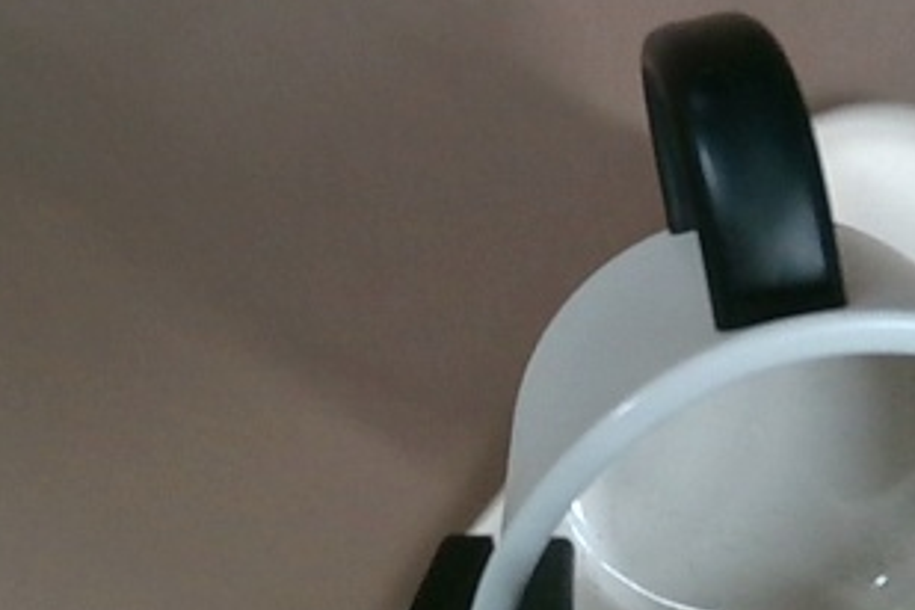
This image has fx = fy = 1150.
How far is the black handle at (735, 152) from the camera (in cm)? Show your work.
True span ≈ 3.8 cm
Edges: (706, 19), (771, 317)
Span in pixels = √((771 − 706)² + (317 − 19)²) = 305 px
Distance from the camera = focal length × true span ÷ span in pixels = 1150 × 3.8 ÷ 305 = 14.3 cm
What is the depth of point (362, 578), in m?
0.313
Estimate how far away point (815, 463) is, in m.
0.216
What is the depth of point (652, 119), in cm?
15.4
